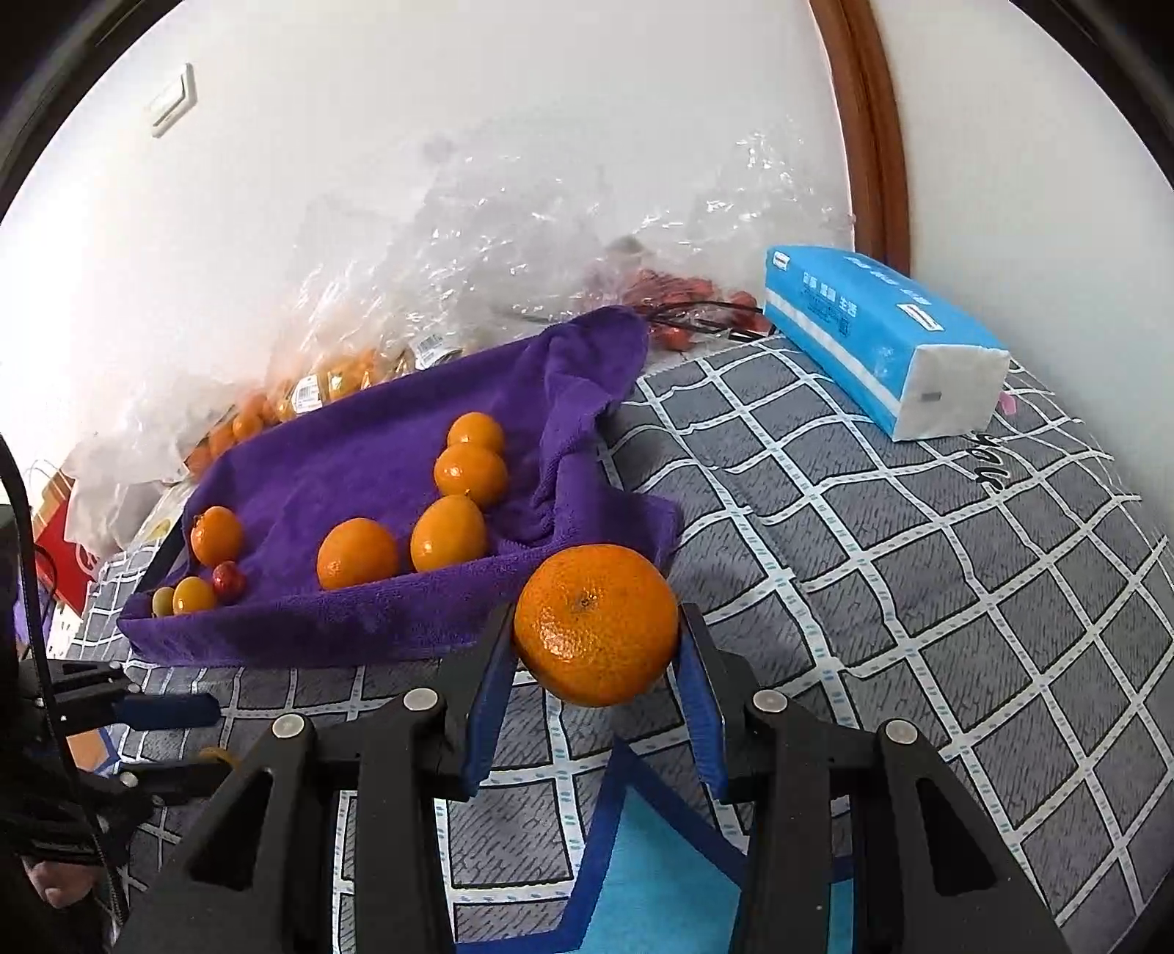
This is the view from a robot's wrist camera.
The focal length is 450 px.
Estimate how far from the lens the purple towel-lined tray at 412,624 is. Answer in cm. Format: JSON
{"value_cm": 15.4}
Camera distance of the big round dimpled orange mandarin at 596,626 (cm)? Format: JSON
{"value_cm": 9.7}
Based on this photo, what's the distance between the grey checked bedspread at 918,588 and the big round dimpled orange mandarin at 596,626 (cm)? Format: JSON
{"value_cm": 11.7}
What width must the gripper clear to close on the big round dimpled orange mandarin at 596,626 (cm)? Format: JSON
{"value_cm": 3.9}
